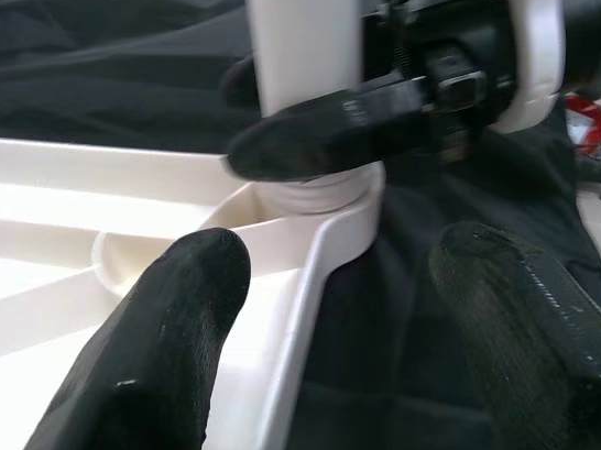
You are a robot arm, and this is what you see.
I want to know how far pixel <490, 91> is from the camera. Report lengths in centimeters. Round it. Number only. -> 15
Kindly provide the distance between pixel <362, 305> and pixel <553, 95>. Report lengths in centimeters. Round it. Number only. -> 11
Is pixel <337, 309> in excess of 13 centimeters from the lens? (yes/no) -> Yes.
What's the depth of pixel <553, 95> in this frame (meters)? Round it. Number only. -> 0.15
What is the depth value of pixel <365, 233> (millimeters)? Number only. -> 207
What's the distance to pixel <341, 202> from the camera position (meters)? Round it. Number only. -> 0.19
